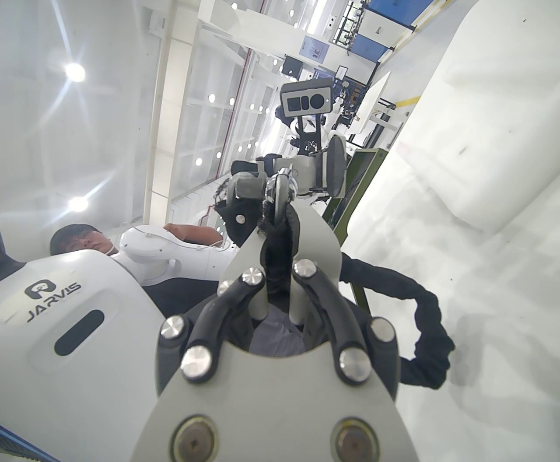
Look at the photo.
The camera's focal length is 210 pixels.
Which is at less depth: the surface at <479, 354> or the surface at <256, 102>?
Going with the surface at <479, 354>.
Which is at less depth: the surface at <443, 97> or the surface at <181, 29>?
Going with the surface at <443, 97>.
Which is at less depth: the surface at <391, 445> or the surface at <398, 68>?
Going with the surface at <391, 445>.
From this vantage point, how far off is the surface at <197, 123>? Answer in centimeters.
It's about 500 cm away.
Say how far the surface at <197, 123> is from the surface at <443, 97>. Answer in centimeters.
Just about 561 cm.
